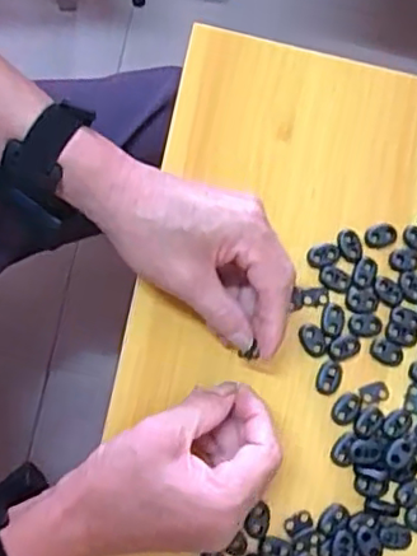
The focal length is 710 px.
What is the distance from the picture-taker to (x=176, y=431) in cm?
38.2

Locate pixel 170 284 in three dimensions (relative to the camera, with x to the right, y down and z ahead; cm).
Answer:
(-2.2, 0.3, 40.3)

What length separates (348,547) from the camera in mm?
439

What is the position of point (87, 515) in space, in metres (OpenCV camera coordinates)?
(-0.064, 0.124, 0.370)

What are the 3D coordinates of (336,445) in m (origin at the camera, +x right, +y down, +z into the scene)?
(0.080, 0.105, 0.454)

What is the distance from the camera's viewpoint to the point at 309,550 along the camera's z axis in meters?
0.442

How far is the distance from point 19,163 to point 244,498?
0.715 feet

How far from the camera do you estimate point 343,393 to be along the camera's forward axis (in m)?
0.457

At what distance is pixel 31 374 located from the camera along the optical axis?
2.927ft

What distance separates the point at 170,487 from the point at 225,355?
0.108 meters

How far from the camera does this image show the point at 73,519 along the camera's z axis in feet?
1.213

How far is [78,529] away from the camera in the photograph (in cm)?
36.8

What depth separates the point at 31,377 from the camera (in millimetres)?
892

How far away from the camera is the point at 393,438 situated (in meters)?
0.452
